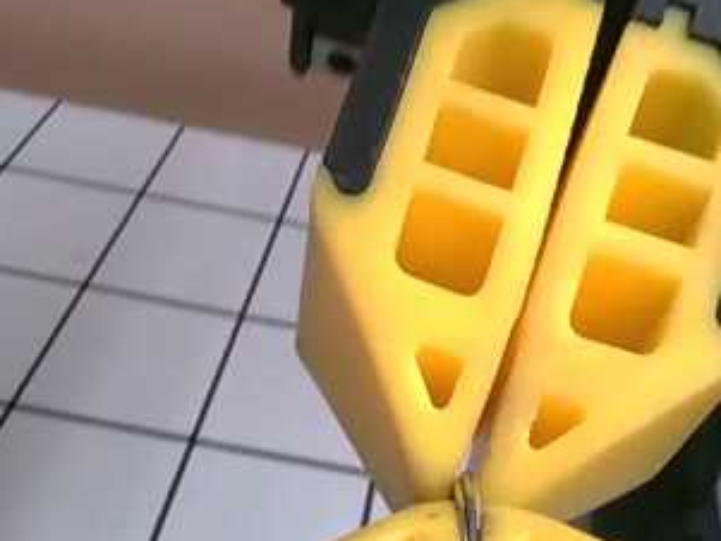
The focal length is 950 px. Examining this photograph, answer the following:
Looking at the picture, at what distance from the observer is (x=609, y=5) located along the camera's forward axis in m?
0.128

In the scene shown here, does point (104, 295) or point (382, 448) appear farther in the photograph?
point (104, 295)

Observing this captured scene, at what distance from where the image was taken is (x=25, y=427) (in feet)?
1.722

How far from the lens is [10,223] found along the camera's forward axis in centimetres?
64.7

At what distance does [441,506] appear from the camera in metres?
0.090

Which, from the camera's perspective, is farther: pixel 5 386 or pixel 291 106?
pixel 291 106

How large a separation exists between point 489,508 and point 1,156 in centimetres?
67.6

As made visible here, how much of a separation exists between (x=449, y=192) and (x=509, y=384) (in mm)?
22

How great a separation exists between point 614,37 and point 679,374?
0.053 metres

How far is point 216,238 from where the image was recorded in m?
0.659

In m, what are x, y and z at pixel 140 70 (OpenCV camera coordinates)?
(-0.184, -0.169, 0.805)

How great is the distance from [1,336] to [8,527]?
0.430ft

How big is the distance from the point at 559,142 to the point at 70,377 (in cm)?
49.1

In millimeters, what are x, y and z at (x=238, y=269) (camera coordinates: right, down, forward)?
(-79, -2, 638)

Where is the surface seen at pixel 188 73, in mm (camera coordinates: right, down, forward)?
(-143, -166, 799)

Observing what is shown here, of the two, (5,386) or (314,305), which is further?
(5,386)

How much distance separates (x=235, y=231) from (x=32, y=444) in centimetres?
20.9

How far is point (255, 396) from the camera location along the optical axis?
55.7 cm

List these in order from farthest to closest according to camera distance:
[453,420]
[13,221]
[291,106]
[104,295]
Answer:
[291,106], [13,221], [104,295], [453,420]

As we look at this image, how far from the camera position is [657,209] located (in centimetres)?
10.9

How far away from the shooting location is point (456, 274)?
111 millimetres

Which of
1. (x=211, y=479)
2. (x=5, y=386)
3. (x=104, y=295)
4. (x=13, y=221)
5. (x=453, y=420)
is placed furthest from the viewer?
(x=13, y=221)

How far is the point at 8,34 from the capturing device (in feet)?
2.648
